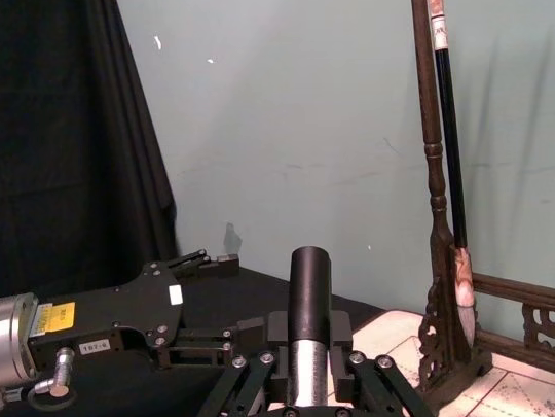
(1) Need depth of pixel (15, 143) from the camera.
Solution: Close to 29.6 inches.
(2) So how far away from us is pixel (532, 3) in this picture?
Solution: About 12.9 inches.
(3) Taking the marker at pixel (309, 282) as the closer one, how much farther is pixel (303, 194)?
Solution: By about 16.2 inches.
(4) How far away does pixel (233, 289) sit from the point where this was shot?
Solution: About 26.2 inches from the camera.
